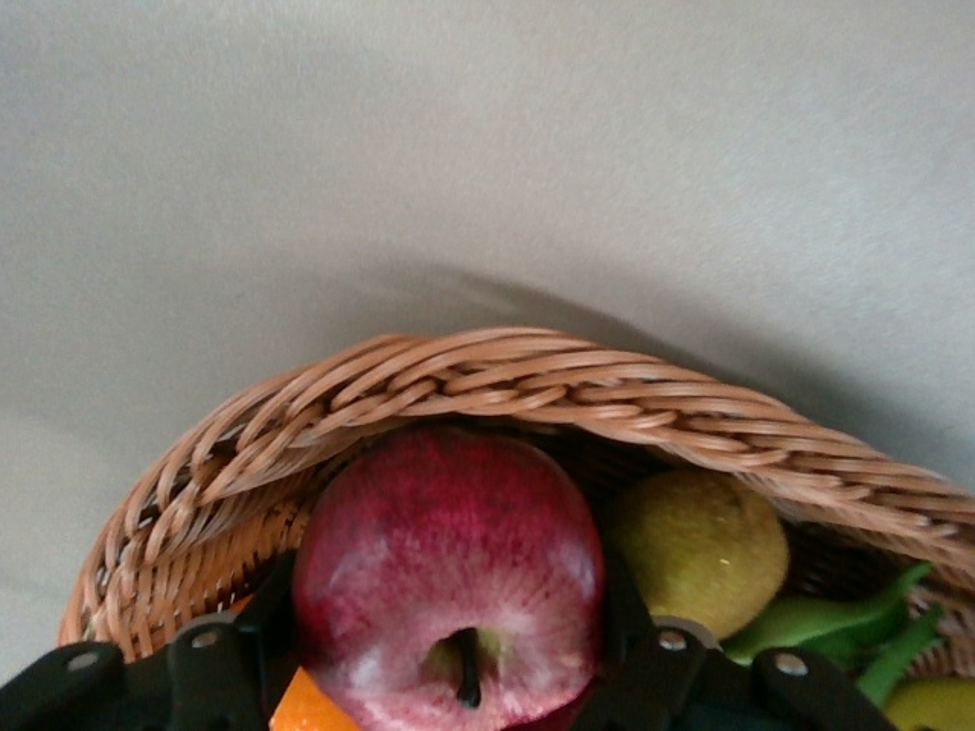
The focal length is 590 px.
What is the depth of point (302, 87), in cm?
16.9
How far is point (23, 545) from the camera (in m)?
0.230
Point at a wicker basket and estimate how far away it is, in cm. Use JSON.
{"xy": [503, 373], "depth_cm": 13.1}
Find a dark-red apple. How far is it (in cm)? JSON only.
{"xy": [445, 571], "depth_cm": 11.2}
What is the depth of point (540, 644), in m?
0.118
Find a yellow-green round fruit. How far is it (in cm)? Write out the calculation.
Pixel: (701, 550)
Edge pixels: (655, 475), (751, 619)
Apparent span = sqrt((751 - 655)^2 + (619 - 475)^2) = 173 px
Actual span ≈ 4.6 cm
Distance from the camera = focal length * actual span / apparent span = 590 * 4.6 / 173 = 15.7 cm
